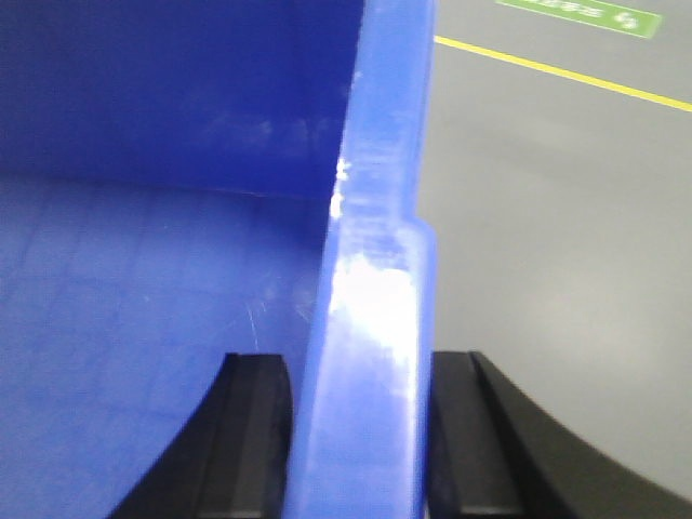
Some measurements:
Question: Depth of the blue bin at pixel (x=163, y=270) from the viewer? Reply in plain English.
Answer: About 29.3 centimeters from the camera.

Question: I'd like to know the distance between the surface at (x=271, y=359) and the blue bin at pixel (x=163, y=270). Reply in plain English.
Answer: roughly 20.5 centimeters

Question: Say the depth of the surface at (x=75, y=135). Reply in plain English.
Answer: Somewhere near 27.2 centimeters.

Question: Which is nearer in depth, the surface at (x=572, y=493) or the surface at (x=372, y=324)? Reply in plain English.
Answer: The closer one is the surface at (x=572, y=493).

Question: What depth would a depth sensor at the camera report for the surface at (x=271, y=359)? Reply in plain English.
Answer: Roughly 10.6 centimeters.

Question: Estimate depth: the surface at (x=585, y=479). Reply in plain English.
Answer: Approximately 6.9 centimeters.

